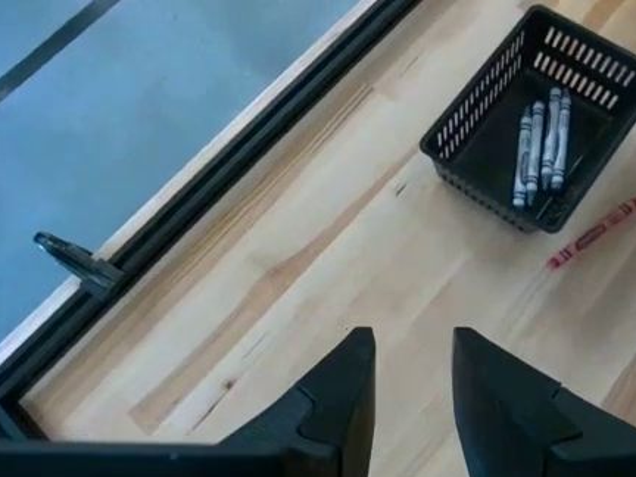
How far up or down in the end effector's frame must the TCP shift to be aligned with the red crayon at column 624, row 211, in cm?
Shift 2.6 cm down.
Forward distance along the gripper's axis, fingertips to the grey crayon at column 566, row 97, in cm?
31.4 cm ahead.
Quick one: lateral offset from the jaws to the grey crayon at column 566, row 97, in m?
Around 0.145 m to the right.
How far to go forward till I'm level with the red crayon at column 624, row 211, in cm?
About 25.8 cm.
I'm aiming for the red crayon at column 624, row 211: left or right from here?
Easy: right.
